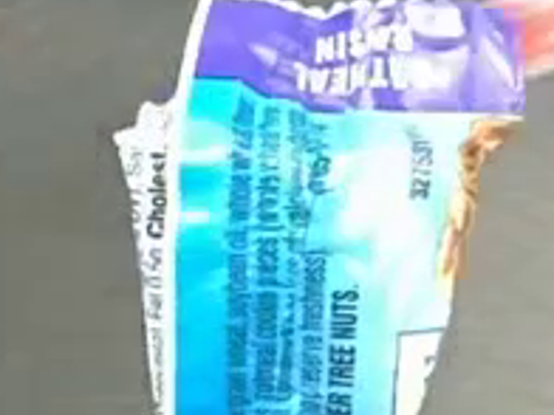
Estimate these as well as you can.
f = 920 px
[INFO] more remote of the point at (363, 314) and the point at (72, 255): the point at (72, 255)
[INFO] blue granola bar pixel: (289, 320)
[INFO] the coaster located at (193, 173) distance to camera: no coaster in this image
